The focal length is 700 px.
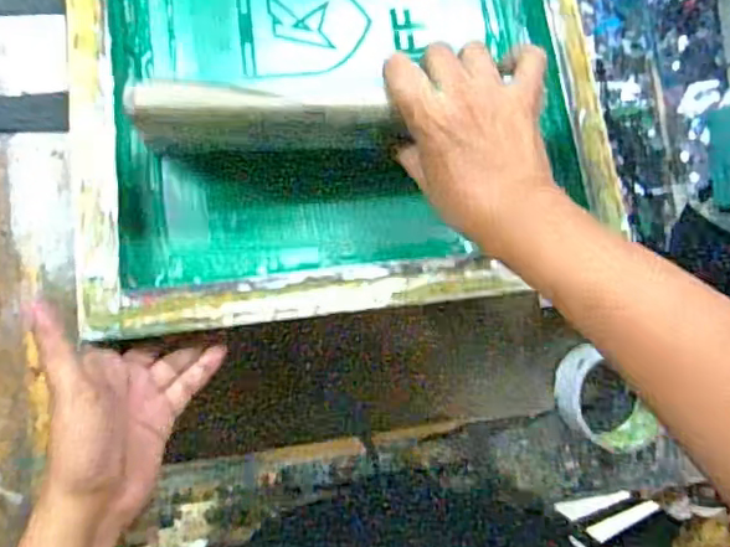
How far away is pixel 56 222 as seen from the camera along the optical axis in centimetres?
58.4

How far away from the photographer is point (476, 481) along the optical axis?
25.10 inches

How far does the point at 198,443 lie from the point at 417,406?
7.50 inches

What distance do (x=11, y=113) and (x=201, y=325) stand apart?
10.80 inches

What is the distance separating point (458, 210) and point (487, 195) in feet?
0.071

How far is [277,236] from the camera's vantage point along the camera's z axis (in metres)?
0.533

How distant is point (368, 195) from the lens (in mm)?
549

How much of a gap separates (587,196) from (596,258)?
0.142 m

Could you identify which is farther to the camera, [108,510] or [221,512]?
[221,512]

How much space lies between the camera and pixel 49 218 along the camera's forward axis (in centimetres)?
58.2

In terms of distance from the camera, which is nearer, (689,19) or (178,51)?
(178,51)

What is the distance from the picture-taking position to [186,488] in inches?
23.98

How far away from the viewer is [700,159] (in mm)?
641

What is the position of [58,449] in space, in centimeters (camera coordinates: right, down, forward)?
(-17.3, 9.7, 40.6)

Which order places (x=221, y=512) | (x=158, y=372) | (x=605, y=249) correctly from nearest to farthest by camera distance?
(x=605, y=249), (x=158, y=372), (x=221, y=512)

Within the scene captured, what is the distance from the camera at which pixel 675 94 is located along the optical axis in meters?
0.645

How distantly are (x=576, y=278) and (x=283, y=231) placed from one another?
22.6 centimetres

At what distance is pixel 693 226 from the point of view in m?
0.654

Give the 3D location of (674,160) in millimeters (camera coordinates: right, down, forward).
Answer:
(289, -107, 648)

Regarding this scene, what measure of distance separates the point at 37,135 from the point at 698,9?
0.617 metres

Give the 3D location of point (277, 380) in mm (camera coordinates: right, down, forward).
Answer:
(-77, 90, 625)

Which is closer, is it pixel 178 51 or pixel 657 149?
pixel 178 51

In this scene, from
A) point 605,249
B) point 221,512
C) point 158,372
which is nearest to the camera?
point 605,249
